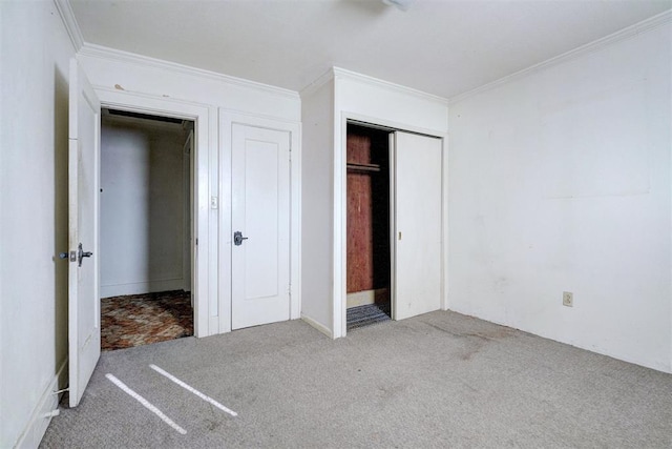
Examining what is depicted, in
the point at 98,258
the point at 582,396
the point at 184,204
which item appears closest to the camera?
the point at 582,396

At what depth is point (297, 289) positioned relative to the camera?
3564mm

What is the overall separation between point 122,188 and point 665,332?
5953 mm

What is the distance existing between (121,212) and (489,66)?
16.0 feet

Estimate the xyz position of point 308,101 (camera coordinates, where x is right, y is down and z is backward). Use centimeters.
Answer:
(-29, -128, -344)

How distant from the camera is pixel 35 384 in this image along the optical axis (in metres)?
1.61

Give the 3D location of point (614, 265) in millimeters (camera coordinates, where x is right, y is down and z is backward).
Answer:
(2139, 314, -2535)

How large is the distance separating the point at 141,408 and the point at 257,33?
8.37ft

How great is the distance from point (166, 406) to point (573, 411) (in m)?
2.31

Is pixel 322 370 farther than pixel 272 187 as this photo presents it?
No

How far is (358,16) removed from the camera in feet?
7.31

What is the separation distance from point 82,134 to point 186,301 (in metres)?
2.81

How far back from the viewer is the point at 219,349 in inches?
107

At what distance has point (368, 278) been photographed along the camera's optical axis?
14.0ft

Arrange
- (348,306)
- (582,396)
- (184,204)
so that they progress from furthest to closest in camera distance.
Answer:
(184,204) → (348,306) → (582,396)

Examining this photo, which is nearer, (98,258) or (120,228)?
(98,258)

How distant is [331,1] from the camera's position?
6.82 feet

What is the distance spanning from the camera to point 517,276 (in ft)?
10.4

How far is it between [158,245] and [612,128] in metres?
5.41

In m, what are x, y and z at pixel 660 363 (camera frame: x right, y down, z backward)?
(2.28, 0.97, -2.32)

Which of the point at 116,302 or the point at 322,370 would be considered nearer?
the point at 322,370

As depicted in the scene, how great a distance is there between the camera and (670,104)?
2.28m

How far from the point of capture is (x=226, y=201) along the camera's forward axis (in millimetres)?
3139
